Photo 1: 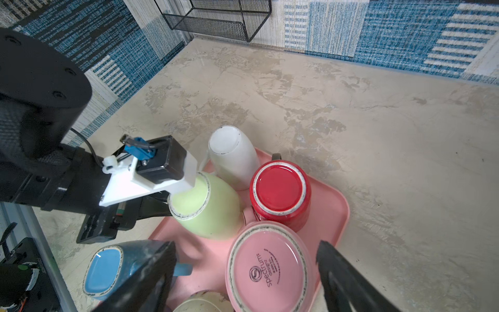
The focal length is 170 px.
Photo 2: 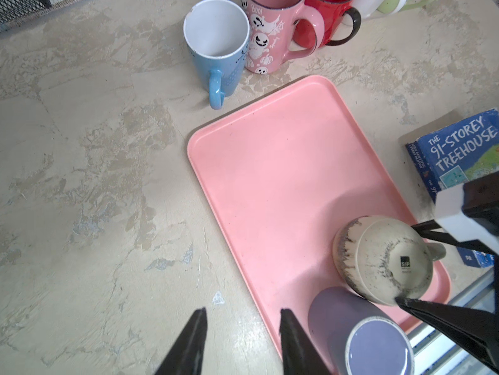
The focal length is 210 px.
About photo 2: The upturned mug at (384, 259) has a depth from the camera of 24.2 centimetres.
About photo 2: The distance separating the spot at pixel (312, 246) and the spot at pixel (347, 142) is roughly 17.1 centimetres.
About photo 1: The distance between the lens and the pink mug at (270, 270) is 16.7 centimetres.
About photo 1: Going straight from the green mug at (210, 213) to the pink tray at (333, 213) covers 19.5 centimetres.
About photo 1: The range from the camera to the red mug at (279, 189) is 23.3 centimetres.
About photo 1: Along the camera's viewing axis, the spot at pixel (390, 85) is 37.7 centimetres out.
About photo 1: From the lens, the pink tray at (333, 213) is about 27.9 centimetres away.
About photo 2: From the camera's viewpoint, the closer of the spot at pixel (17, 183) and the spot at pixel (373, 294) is the spot at pixel (373, 294).
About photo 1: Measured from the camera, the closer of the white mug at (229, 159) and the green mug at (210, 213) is the green mug.
